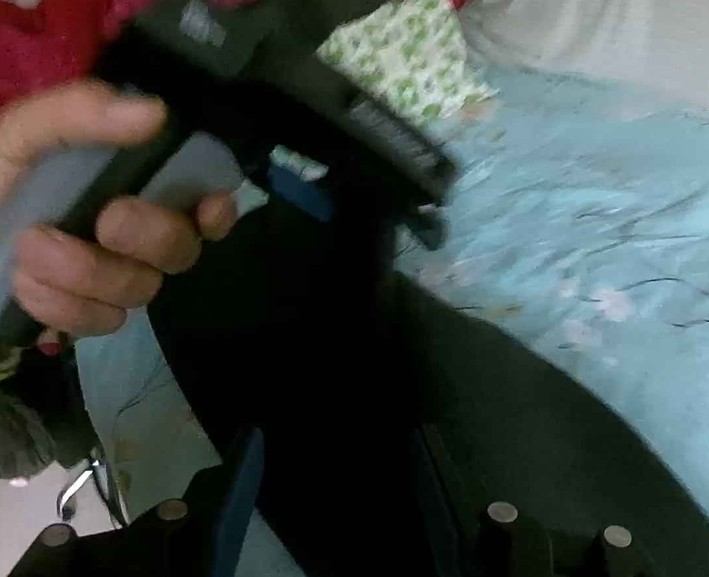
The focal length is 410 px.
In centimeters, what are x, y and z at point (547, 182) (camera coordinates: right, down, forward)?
(17.8, -10.2, 34.0)

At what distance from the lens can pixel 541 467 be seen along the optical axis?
0.146 m

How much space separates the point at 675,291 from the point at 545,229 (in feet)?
0.369

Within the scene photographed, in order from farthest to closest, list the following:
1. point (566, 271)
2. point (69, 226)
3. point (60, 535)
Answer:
point (566, 271) → point (69, 226) → point (60, 535)

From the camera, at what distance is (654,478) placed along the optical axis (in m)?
0.130

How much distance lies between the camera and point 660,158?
13.36 inches

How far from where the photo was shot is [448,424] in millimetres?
167

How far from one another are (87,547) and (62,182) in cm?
10.5

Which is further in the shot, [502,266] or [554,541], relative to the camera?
[502,266]

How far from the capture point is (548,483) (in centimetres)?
14.1

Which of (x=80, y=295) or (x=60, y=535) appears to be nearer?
(x=60, y=535)

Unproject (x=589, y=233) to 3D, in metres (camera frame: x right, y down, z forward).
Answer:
(0.182, -0.047, 0.278)

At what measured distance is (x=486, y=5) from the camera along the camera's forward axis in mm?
553

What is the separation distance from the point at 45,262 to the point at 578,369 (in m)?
0.243

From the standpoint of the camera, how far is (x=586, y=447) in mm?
148

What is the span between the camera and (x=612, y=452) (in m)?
0.143

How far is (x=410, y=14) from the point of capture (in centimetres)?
52.2

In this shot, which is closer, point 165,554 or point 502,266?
point 165,554

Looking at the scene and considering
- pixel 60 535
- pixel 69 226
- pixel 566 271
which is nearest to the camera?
pixel 60 535

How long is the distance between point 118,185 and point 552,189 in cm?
34.0

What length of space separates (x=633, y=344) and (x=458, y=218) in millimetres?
164

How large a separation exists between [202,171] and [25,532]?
64.01 inches

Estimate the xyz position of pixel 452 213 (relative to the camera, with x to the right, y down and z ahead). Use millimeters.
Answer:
(78, -61, 315)
